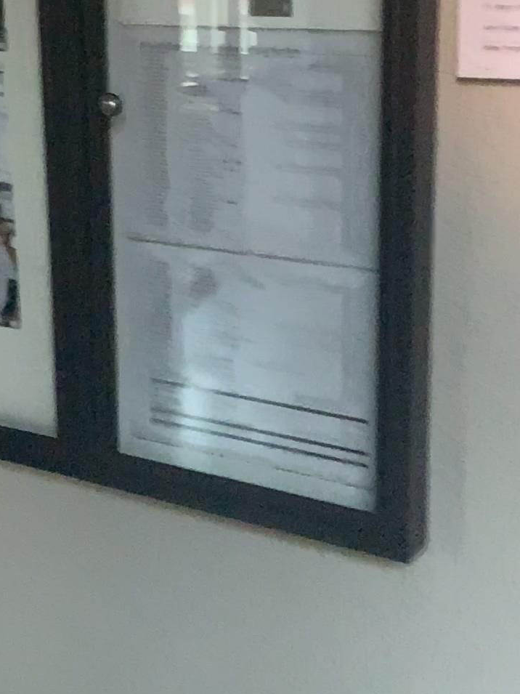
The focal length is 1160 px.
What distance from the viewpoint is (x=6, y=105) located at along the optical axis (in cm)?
175

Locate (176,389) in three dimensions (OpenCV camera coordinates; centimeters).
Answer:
(-12, 6, 171)

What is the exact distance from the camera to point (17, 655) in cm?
206

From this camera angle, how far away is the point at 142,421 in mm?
1746

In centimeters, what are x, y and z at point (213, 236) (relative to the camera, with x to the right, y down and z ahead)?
(-6, -15, 160)

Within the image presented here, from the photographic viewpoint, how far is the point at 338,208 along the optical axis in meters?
1.49

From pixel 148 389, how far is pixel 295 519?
0.98 feet

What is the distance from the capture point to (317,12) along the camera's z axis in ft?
4.70

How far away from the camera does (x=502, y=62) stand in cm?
133

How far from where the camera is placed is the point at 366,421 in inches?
61.1

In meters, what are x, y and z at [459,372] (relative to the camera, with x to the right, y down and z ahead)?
(0.25, 0.03, 1.47)

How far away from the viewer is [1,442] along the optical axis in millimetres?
1871

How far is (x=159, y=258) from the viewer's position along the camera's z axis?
1.66 meters
